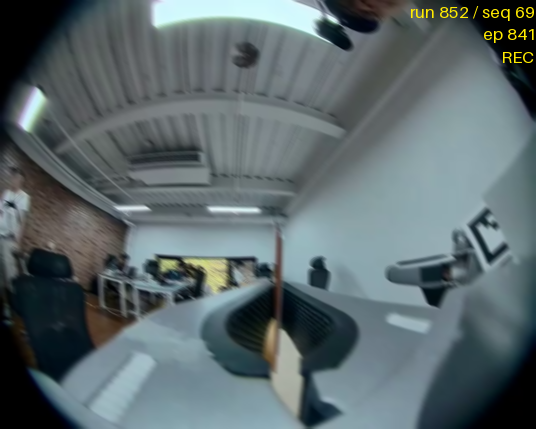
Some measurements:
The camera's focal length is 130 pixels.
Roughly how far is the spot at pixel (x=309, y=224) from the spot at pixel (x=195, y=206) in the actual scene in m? 3.35 metres
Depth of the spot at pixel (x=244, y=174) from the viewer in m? 2.50 metres
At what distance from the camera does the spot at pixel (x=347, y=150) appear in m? 1.46 metres
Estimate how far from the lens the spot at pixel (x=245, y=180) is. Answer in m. 2.55 metres
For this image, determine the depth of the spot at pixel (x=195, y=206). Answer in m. 3.58 metres
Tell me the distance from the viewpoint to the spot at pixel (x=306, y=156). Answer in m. 2.10 metres
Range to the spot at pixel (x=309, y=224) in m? 2.44 metres
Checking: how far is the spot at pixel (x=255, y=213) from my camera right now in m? 3.96 metres
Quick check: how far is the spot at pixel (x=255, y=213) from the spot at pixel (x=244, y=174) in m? 1.65 metres
